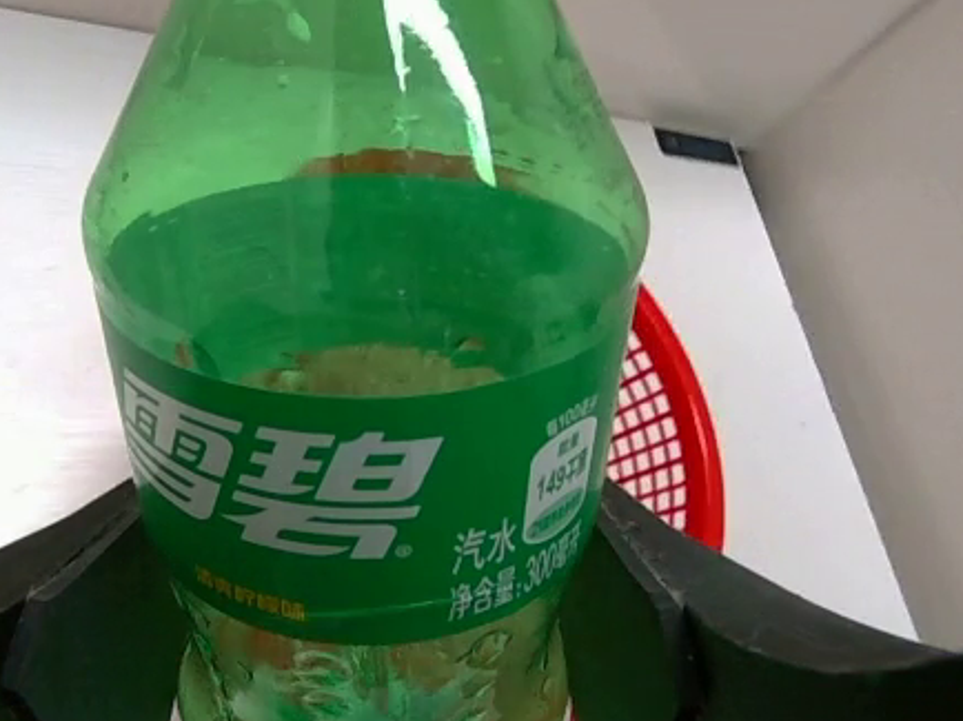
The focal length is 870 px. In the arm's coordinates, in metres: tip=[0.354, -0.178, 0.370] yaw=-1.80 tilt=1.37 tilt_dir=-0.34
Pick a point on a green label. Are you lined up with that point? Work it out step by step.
Green label: at (322, 518)
Spot straight below the gripper: (67, 691)
Error right in the picture ≈ -0.028 m, after correcting for the viewing angle (in raw pixels, the point is right of the landing spot)
Error up in the picture ≈ -0.025 m, after correcting for the viewing angle (in raw pixels, the point is above the landing spot)
Picture right, in the arm's axes = (cos(yaw), sin(yaw)) = (cos(-1.80), sin(-1.80)) = (-0.227, -0.974)
Picture up, in the arm's axes = (-sin(yaw), cos(yaw)) = (0.974, -0.227)
Move = error right × picture right + error up × picture up = -0.028 × (-0.227, -0.974) + (-0.025) × (0.974, -0.227) = (-0.018, 0.033) m
Goal = tip + move = (0.354, -0.178) + (-0.018, 0.033) = (0.336, -0.145) m
Distance to move = √((-0.018)² + 0.033²) = 0.038 m
Lined up (within 0.02 m)? 0.038 ≥ 0.02, so no
